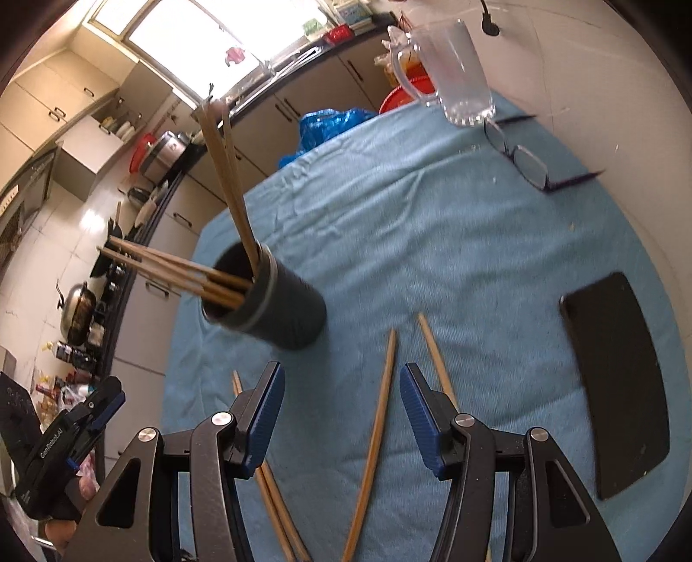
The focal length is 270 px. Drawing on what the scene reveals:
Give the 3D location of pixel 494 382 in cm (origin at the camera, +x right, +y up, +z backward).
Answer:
(11.2, -6.2, -16.5)

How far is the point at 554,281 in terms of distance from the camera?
163mm

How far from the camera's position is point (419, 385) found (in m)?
0.096

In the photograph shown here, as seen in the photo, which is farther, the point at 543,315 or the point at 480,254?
the point at 480,254

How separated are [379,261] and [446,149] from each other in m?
0.179

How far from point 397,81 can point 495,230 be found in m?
1.005

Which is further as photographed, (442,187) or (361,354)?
(442,187)

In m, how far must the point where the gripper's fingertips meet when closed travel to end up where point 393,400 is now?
0.094

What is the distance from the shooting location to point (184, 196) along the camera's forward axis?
1.257 m

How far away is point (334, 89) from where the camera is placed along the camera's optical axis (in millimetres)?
994

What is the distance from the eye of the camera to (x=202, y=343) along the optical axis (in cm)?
38.2

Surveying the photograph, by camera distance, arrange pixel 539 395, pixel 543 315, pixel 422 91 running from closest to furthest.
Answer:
pixel 539 395
pixel 543 315
pixel 422 91

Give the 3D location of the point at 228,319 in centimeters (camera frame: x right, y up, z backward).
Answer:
(-9.0, -1.7, -19.9)

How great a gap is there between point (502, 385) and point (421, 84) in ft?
2.782

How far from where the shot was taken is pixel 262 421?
0.080m

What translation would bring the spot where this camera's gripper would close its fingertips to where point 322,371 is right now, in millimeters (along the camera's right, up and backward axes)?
(-19, -33, -119)

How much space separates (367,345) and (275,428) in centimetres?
13.1

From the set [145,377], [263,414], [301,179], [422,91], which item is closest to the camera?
[263,414]

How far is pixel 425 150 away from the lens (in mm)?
296

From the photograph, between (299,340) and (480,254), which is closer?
(480,254)

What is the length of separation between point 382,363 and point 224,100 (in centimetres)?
203.9

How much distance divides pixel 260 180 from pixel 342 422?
1567 mm

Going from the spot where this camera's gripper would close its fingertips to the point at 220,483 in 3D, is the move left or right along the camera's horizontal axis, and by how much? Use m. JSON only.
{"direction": "left", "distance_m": 0.031}

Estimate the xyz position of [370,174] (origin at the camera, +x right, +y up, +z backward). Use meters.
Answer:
(0.040, 0.169, -0.332)

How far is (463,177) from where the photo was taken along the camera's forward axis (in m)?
0.251

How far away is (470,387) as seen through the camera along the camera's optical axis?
17.3cm

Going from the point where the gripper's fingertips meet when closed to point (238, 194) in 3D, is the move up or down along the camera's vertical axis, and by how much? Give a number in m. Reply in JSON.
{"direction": "up", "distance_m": 0.112}
